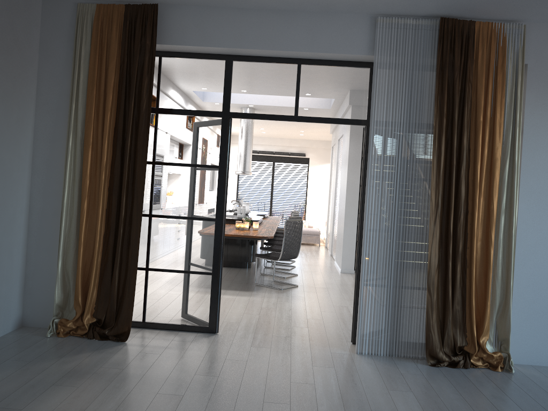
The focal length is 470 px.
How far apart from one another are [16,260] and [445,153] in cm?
396

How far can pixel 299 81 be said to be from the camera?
15.0ft

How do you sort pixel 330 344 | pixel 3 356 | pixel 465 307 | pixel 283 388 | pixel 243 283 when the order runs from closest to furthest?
pixel 283 388 < pixel 3 356 < pixel 465 307 < pixel 330 344 < pixel 243 283

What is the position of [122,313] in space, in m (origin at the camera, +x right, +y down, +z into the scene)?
(-1.33, 1.06, 4.17)

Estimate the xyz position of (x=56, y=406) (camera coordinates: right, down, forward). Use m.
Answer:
(-1.34, 1.32, 2.93)

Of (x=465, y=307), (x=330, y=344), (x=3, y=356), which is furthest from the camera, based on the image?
(x=330, y=344)

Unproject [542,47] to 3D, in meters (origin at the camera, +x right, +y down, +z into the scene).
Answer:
(2.41, -1.30, 4.26)

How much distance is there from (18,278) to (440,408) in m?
3.71

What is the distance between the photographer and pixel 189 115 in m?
4.61

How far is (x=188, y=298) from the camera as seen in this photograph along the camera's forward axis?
4.61 metres

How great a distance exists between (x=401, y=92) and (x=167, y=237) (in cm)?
258

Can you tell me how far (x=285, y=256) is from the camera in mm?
6945

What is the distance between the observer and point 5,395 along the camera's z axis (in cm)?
303

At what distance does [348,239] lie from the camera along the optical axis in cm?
870

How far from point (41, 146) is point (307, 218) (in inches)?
518

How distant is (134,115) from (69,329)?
2.01 meters

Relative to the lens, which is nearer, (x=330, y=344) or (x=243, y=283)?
(x=330, y=344)

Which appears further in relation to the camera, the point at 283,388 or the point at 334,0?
the point at 334,0

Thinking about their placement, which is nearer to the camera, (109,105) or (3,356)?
(3,356)

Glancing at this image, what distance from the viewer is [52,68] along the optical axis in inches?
175

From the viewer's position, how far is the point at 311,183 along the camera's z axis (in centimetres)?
1708

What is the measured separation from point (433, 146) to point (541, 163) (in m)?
1.04

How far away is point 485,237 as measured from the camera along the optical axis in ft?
13.7
